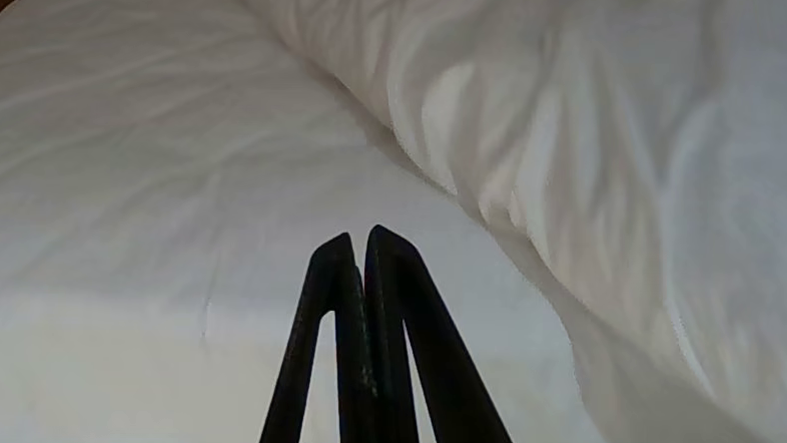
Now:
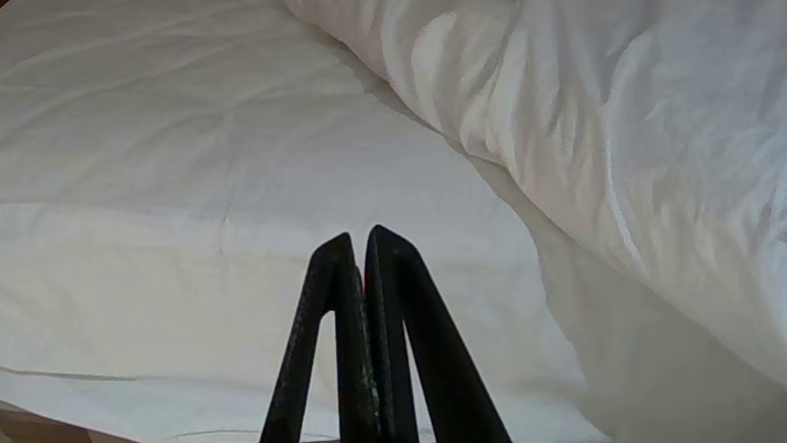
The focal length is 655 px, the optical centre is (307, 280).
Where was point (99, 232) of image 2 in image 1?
[65, 315]
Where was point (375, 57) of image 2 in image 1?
[380, 107]
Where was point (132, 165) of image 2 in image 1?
[103, 237]
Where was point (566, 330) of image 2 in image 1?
[603, 428]
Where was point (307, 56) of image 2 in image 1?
[304, 99]
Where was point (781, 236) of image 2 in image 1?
out of view
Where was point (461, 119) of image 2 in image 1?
[481, 187]
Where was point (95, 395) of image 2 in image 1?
out of view
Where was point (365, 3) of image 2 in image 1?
[369, 44]
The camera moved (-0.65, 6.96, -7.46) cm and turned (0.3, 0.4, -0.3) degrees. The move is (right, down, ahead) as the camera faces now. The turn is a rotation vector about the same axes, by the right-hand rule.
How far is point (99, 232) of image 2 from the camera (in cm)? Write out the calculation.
In image 1: (65, 315)
Lens distortion: small
Without the rotation = (65, 315) rotated by (-0.3, -0.4, 0.3) degrees = (60, 317)
Shift in y = 317 - 232 = 85 px
Pixels from centre = 317 - 280 = 37 px
Depth = (focal length * move down - pixels from centre * move ahead) / shift = (655 * 6.96 - 37 * (-7.46)) / 85 = (4558.8 - (-276.02)) / 85 = 4834.82 / 85 = 56.9 cm
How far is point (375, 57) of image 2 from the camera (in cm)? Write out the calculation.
In image 1: (380, 107)
Lens distortion: small
Without the rotation = (380, 107) rotated by (-0.3, -0.4, 0.3) degrees = (376, 111)
Shift in y = 111 - 57 = 54 px
Pixels from centre = 111 - 280 = -169 px
Depth = (focal length * move down - pixels from centre * move ahead) / shift = (655 * 6.96 - (-169) * (-7.46)) / 54 = (4558.8 - 1260.74) / 54 = 3298.06 / 54 = 61.1 cm
